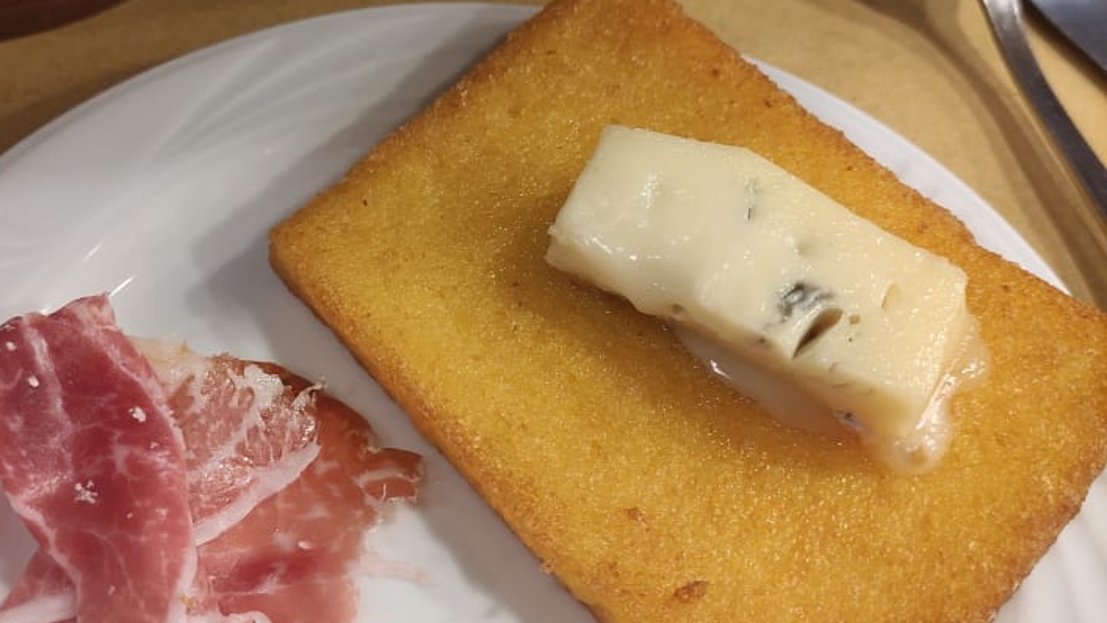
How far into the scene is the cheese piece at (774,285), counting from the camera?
28.5 cm
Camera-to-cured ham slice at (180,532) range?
28.4 cm
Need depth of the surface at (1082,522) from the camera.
28.5 cm
